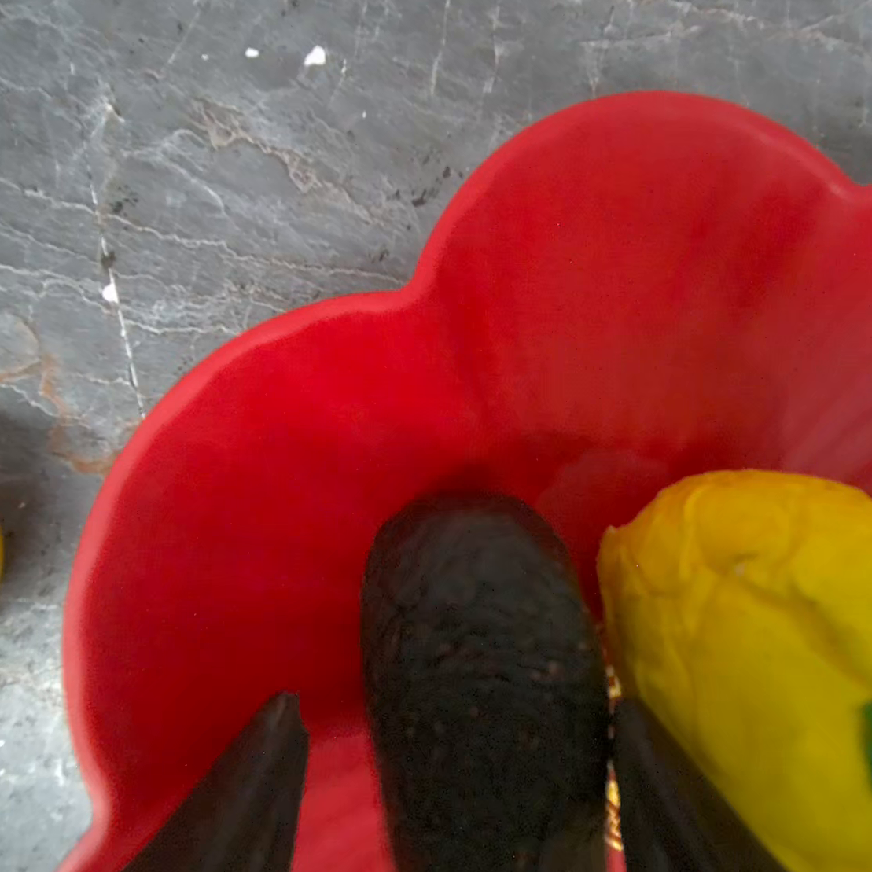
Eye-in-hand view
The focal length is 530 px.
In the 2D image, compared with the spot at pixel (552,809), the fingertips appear higher.
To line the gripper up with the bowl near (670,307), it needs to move 46 mm to the right.
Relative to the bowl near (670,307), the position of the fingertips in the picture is lower.
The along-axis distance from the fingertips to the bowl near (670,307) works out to 53 mm.
